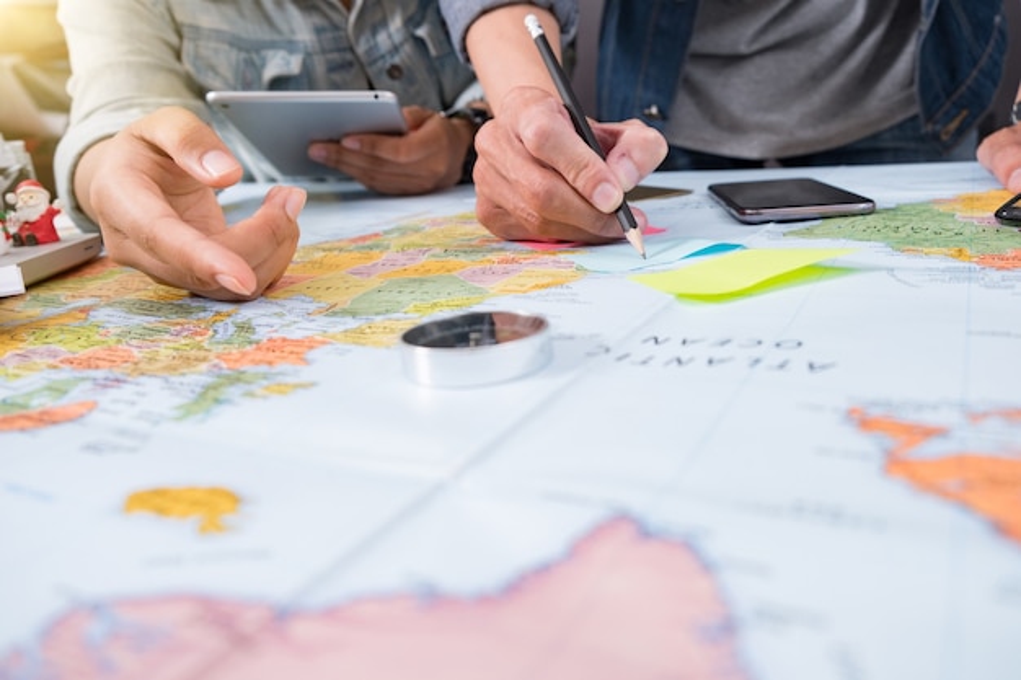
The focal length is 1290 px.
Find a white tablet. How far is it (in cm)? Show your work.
Location: (305, 123)
Endpoints: (209, 105), (403, 118)
Span in pixels = √((403 − 209)² + (118 − 105)²) = 194 px
Actual span ≈ 14.4 cm
Depth = focal length × actual span ÷ span in pixels = 1290 × 14.4 ÷ 194 = 95.8 cm
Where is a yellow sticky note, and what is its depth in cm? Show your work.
Location: (736, 271)
Endpoints: (632, 278), (852, 250)
Span in pixels = √((852 − 632)² + (278 − 250)²) = 222 px
Actual span ≈ 10.6 cm
Depth = focal length × actual span ÷ span in pixels = 1290 × 10.6 ÷ 222 = 61.6 cm
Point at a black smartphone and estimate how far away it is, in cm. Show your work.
Location: (788, 199)
Endpoints: (710, 194), (875, 203)
Span in pixels = √((875 − 710)² + (203 − 194)²) = 165 px
Actual span ≈ 9.7 cm
Depth = focal length × actual span ÷ span in pixels = 1290 × 9.7 ÷ 165 = 75.8 cm
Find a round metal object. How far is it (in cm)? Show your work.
Location: (477, 349)
Endpoints: (403, 357), (548, 341)
Span in pixels = √((548 − 403)² + (357 − 341)²) = 146 px
Actual span ≈ 5.8 cm
Depth = focal length × actual span ÷ span in pixels = 1290 × 5.8 ÷ 146 = 51.2 cm
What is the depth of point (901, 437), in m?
0.449
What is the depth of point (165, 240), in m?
0.650
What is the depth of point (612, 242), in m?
0.728
